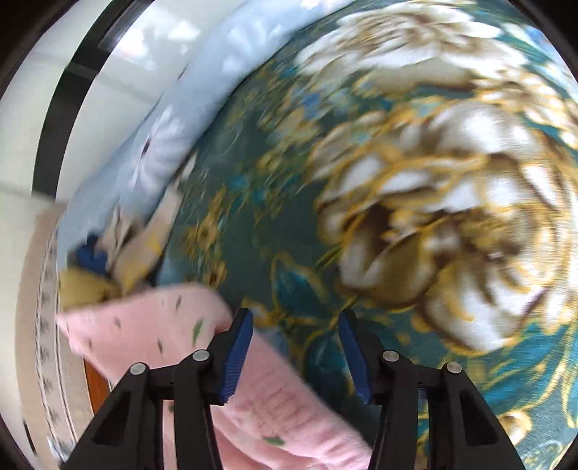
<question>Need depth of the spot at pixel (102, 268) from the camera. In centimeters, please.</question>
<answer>The depth is 32.4 cm.</answer>
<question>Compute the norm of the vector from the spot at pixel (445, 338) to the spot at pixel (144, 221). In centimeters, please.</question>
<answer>Just about 52.4 cm.</answer>
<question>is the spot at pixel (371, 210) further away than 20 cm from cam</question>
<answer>no</answer>
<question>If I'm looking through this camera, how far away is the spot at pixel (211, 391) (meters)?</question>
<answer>0.061 m or so.</answer>
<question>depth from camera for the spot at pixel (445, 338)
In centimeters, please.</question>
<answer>Roughly 9.7 cm from the viewpoint.</answer>
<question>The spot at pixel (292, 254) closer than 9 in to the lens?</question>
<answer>yes</answer>
